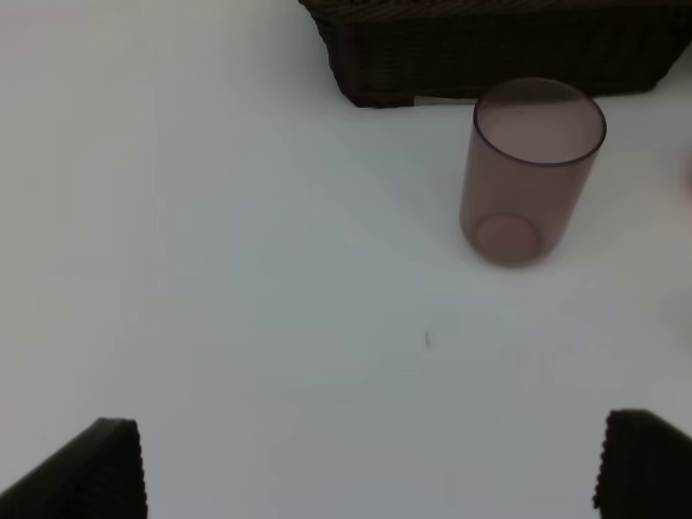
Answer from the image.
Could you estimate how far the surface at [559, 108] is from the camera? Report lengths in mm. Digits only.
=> 403
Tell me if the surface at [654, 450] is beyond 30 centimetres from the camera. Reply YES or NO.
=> NO.
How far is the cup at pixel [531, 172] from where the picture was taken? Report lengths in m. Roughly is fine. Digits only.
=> 0.37
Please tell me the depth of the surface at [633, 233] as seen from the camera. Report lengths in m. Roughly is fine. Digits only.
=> 0.47
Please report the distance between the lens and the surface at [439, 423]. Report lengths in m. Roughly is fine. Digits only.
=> 0.39
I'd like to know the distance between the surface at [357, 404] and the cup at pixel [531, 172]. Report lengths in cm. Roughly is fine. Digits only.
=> 15
